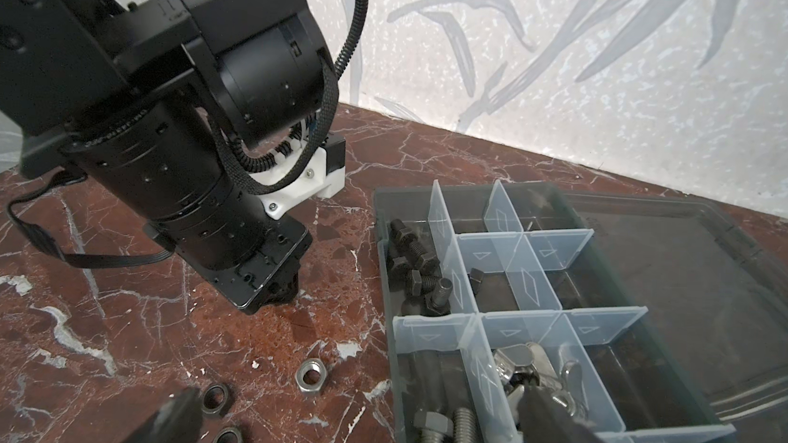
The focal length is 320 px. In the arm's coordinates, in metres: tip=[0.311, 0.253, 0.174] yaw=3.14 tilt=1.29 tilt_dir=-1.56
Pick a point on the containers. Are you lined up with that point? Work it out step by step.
Containers: at (627, 377)
Where the gripper would land if it went straight down: below the picture
Gap right in the picture ~ 0.212 m
Gap up in the picture ~ 0.069 m
Picture right, in the arm's axes = (cos(yaw), sin(yaw)) = (cos(3.14), sin(3.14)) = (-1.000, 0.002)
Picture up, in the arm's axes = (-sin(yaw), cos(yaw)) = (-0.002, -1.000)
Move = gap right * picture right + gap up * picture up = 0.212 * (-1.000, 0.002) + 0.069 * (-0.002, -1.000) = (-0.212, -0.069) m
Target = tip + move = (0.311, 0.253) + (-0.212, -0.069) = (0.099, 0.184) m
Distance to move = sqrt((-0.212)**2 + (-0.069)**2) = 0.223 m
Lined up (within 0.02 m)? 0.223 >= 0.02, so no
